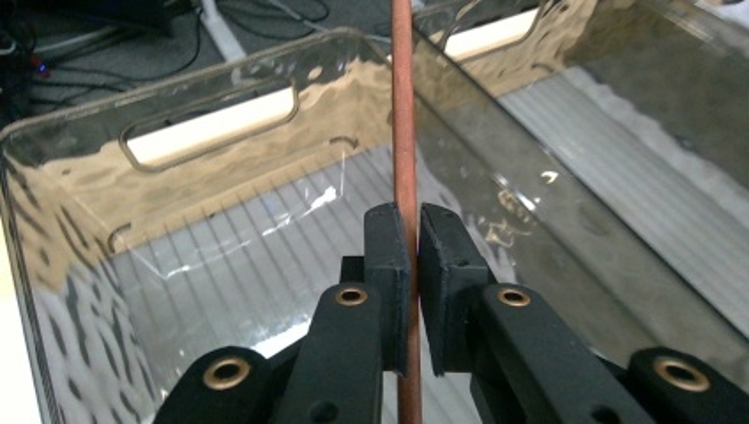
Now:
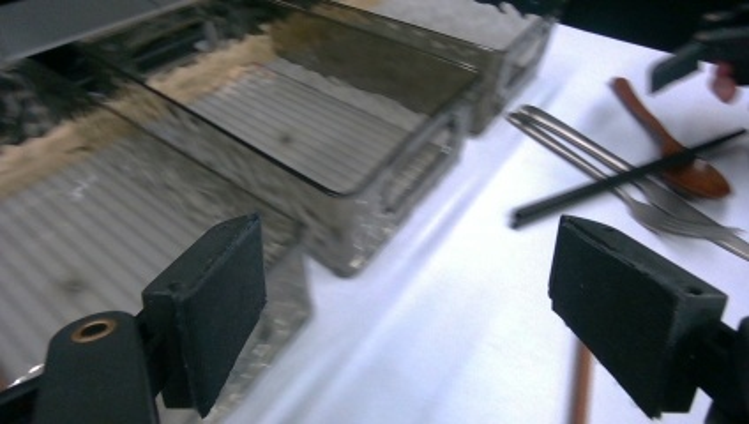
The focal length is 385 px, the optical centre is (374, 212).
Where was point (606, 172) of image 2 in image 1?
out of view
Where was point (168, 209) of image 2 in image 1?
hidden
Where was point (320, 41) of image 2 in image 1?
[704, 86]
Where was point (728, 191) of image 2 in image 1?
out of view
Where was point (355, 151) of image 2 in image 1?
[704, 266]
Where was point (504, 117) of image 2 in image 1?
out of view
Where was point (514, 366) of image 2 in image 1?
out of view
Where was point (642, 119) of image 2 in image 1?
out of view
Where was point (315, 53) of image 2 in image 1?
[674, 96]
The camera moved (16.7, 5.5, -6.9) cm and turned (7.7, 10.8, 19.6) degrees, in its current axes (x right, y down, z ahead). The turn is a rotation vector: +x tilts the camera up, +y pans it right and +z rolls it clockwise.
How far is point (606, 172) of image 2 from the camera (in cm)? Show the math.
Same point in image 1: out of view, so can't triangulate
Depth ≈ 31.1 cm
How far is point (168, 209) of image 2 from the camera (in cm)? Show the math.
Same point in image 1: hidden, so can't triangulate
Depth ≈ 27.1 cm
